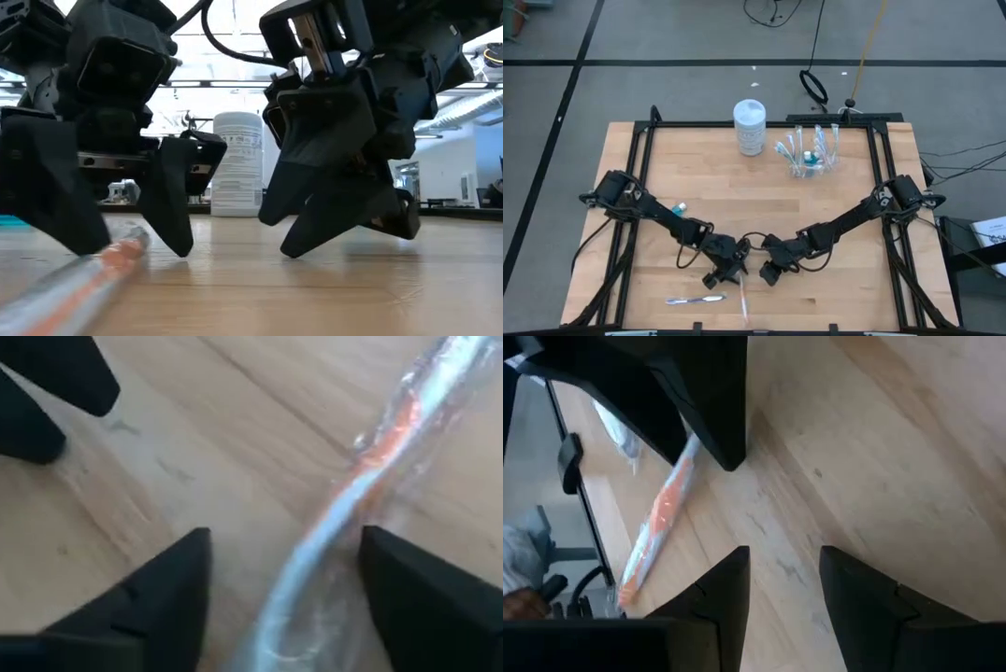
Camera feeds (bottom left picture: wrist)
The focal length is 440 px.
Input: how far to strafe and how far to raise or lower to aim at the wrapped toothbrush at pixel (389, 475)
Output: Before approaching the wrapped toothbrush at pixel (389, 475), the arm must first move 27 millimetres right and 15 millimetres up.
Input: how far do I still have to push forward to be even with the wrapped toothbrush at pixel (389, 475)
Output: Along the tool axis, the wrapped toothbrush at pixel (389, 475) sits beyond the tool tip by 7 millimetres.
